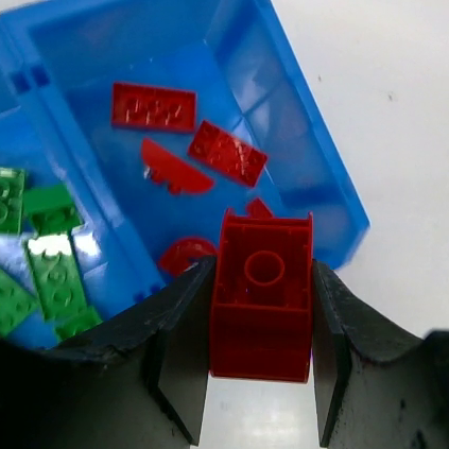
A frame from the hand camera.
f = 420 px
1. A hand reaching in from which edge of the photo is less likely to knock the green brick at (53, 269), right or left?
right
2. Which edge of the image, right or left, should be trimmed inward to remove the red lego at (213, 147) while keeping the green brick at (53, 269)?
right
